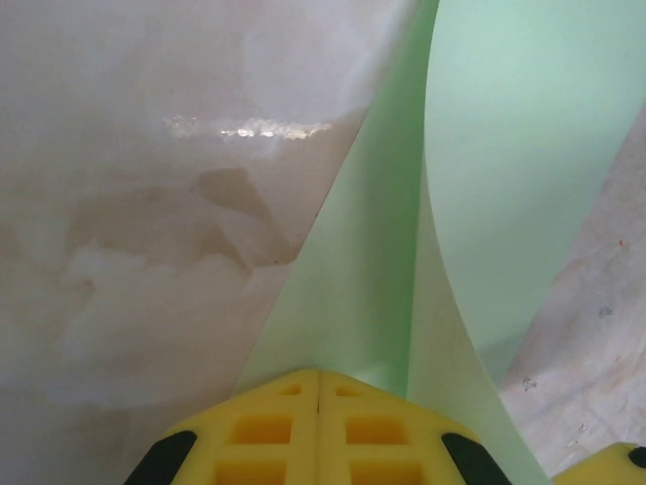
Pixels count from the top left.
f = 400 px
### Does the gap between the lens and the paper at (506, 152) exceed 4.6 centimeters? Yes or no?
Yes.

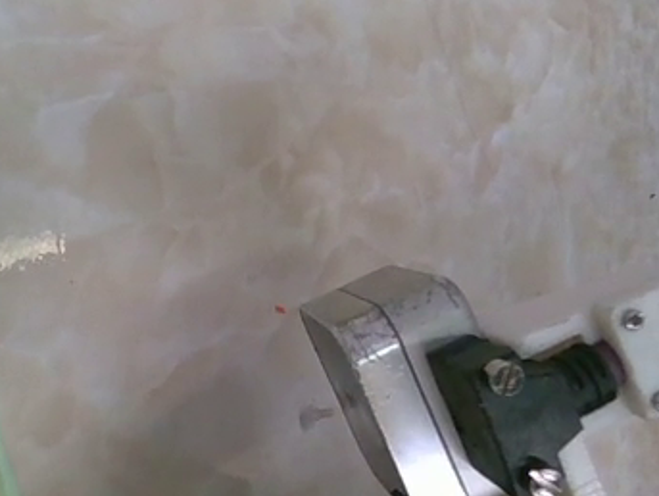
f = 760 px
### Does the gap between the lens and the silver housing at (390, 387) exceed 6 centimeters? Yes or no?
Yes.

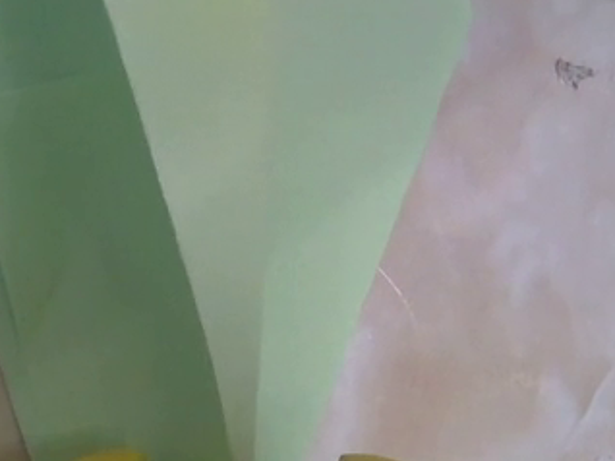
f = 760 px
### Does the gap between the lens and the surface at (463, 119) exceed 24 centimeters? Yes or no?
No.

